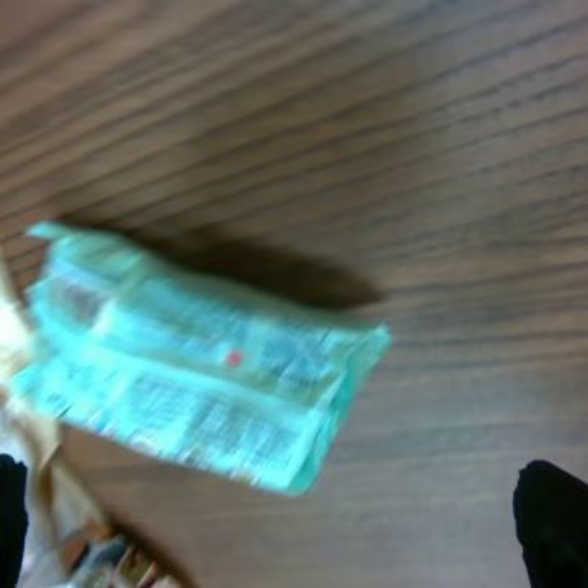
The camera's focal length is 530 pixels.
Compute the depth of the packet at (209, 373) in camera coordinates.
The packet at (209, 373) sits about 18.4 centimeters away.
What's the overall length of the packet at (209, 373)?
About 11.7 centimeters, I think.
